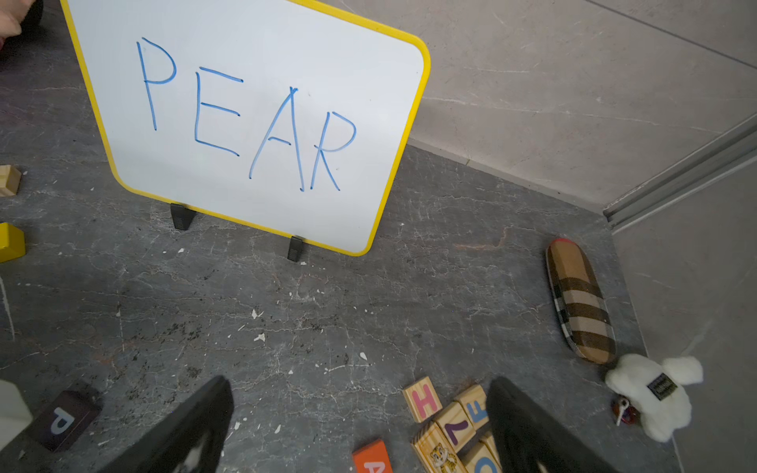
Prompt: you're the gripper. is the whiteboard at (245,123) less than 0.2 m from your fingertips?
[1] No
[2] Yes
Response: [1] No

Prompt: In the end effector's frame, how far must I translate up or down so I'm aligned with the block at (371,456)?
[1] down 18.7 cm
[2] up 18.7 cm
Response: [1] down 18.7 cm

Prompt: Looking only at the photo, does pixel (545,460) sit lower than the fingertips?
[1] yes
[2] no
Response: [1] yes

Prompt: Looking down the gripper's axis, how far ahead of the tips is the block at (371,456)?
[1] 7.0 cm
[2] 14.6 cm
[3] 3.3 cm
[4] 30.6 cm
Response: [1] 7.0 cm

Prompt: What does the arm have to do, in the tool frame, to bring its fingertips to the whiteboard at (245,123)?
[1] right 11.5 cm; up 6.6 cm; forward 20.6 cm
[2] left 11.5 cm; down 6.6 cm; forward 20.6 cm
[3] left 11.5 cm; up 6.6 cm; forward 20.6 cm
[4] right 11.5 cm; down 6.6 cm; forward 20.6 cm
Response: [3] left 11.5 cm; up 6.6 cm; forward 20.6 cm

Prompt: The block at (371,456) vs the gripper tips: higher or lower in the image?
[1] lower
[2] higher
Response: [1] lower

